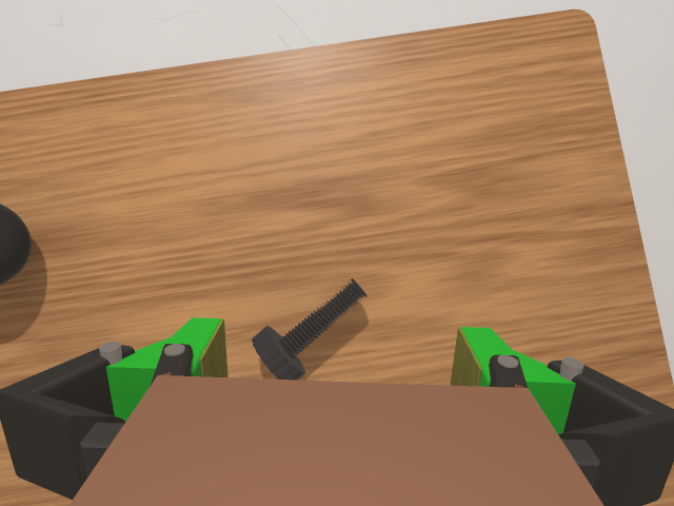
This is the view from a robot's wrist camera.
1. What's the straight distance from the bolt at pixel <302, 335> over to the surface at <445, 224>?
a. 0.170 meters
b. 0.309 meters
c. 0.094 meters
c
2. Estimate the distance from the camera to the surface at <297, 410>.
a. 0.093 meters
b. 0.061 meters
b
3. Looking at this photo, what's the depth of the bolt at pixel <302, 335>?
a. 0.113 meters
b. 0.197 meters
b
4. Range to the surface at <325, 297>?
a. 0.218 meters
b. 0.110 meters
a
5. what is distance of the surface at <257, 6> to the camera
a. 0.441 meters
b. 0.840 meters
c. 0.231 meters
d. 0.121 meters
c
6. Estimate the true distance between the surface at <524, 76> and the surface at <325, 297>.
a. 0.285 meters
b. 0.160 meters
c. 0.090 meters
b
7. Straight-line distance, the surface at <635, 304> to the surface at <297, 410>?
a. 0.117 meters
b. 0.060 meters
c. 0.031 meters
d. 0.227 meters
d
